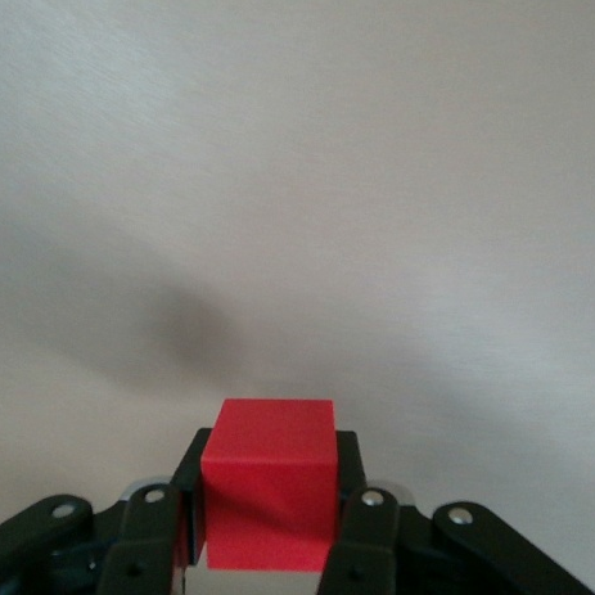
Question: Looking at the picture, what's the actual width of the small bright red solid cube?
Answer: about 0.034 metres

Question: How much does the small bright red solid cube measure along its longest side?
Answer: about 0.048 metres

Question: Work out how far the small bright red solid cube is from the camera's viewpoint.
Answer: about 0.128 metres

